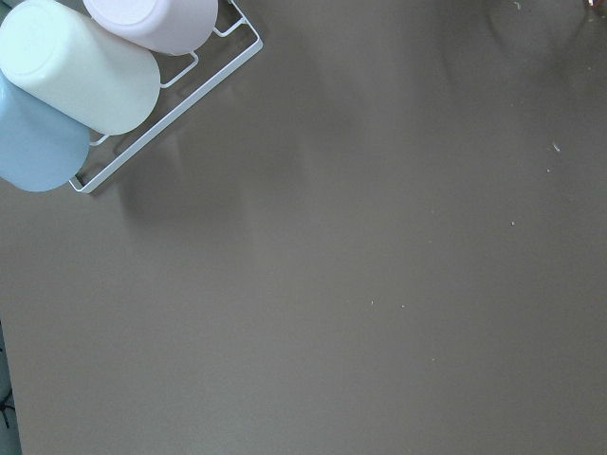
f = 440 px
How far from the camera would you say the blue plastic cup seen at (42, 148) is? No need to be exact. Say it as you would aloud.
Thirty-one centimetres
